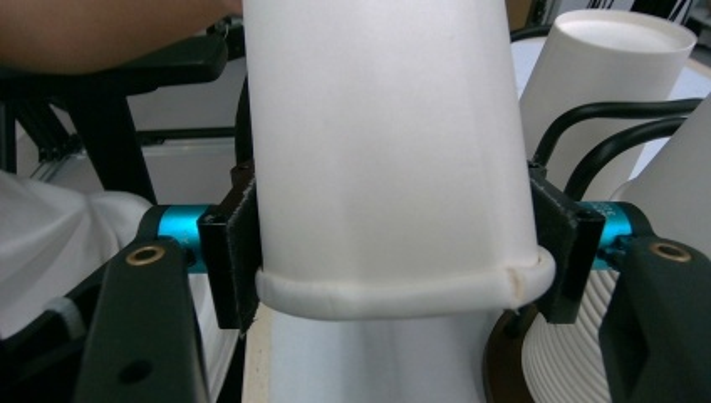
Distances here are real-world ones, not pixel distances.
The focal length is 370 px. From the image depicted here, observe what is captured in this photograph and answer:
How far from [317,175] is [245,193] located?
0.083 feet

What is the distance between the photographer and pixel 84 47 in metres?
0.29

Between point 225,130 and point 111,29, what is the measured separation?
107.1cm

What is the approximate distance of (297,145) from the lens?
0.245 ft

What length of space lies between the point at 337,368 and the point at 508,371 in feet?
0.29

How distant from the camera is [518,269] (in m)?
0.07

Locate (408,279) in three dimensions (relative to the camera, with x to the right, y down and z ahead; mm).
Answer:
(11, 15, 72)

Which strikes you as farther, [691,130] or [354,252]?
[691,130]

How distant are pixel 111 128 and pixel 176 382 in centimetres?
42.2

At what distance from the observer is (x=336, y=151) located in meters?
0.07

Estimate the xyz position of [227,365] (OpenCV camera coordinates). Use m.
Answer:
(-0.082, 0.105, 0.234)

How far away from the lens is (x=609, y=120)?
0.15 metres

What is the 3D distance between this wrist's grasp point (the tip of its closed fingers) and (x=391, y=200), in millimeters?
41

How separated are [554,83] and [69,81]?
15.55 inches

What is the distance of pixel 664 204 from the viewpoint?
10.1cm

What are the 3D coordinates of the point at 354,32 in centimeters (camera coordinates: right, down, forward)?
(0.0, -3.3, 7.0)

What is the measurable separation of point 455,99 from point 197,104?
5.258ft

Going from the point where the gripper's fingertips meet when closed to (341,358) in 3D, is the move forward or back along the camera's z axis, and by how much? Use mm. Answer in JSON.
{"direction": "forward", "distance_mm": 89}

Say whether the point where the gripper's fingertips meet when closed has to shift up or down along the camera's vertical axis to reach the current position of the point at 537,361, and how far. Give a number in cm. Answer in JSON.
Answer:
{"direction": "down", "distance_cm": 6.6}

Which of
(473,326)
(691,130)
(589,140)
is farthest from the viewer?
(473,326)

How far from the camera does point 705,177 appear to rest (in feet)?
0.30

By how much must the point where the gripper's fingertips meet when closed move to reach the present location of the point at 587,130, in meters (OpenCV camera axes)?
(0.092, -0.039, 0.044)

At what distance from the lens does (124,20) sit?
277mm

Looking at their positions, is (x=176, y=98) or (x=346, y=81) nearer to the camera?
(x=346, y=81)

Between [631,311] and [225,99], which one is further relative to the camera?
[225,99]

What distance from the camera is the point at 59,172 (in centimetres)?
126.6

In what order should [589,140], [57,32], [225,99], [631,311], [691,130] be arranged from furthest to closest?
[225,99]
[57,32]
[589,140]
[691,130]
[631,311]
